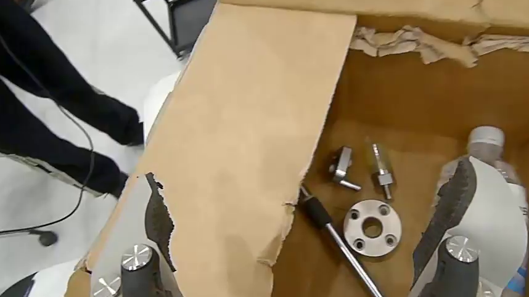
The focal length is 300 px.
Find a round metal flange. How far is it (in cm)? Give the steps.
Pixel: (372, 228)
Edges: (343, 228), (402, 228)
Size in pixels = 402 - 343 = 59 px
Physical size ≈ 6.0 cm
Distance from the camera = focal length · physical size / size in pixels = 300 · 6.0 / 59 = 30.5 cm
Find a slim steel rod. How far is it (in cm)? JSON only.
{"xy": [350, 257], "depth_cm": 29.3}
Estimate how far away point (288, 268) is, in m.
0.311
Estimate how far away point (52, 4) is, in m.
1.678
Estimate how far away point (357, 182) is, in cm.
33.2
